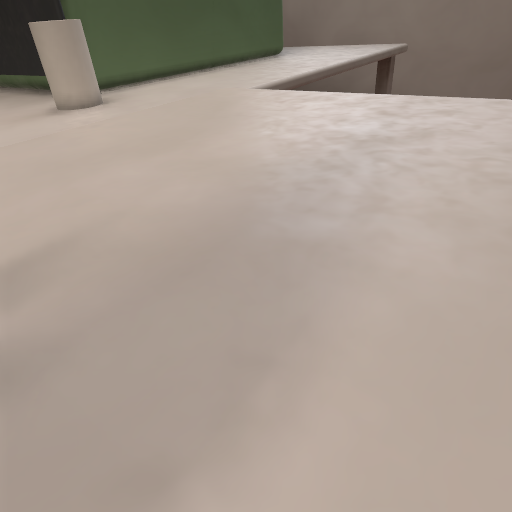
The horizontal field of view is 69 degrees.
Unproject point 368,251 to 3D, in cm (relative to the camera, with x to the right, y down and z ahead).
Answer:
(7.4, -0.3, 24.2)

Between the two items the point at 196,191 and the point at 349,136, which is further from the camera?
the point at 349,136

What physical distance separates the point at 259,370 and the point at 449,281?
12.3 cm

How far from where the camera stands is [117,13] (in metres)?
1.10

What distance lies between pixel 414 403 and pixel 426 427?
0.01 m

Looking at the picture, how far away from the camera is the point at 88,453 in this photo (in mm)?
139

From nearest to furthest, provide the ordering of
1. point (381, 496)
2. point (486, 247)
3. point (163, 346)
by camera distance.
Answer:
point (381, 496)
point (163, 346)
point (486, 247)

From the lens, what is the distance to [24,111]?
0.92 metres

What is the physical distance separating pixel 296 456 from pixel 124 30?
1319 mm

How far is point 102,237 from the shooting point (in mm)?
284

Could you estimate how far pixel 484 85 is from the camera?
222.3cm

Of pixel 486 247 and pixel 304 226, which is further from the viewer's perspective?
pixel 304 226

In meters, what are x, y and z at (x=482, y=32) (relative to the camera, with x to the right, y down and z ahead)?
(1.295, -1.278, 2.114)

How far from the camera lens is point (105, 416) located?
5.97 inches

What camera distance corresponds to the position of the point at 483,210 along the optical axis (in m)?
0.28

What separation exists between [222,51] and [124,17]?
45.3 centimetres

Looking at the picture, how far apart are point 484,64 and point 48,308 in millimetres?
2709

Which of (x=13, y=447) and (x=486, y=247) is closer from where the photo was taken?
(x=13, y=447)

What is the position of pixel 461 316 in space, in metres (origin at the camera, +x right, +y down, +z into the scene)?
(0.104, 0.031, 0.186)

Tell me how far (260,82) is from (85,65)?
0.46 metres

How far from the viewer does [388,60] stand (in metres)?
1.87

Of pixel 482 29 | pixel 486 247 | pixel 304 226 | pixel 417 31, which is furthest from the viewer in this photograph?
pixel 417 31

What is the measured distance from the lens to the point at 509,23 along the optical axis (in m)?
2.03
